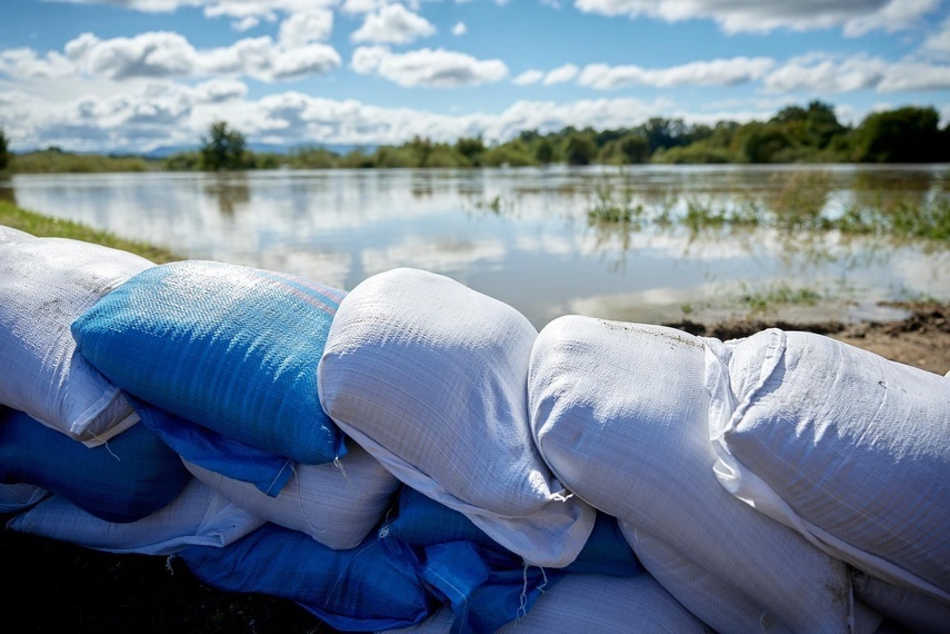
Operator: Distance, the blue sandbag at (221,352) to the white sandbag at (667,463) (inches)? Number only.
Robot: 24.6
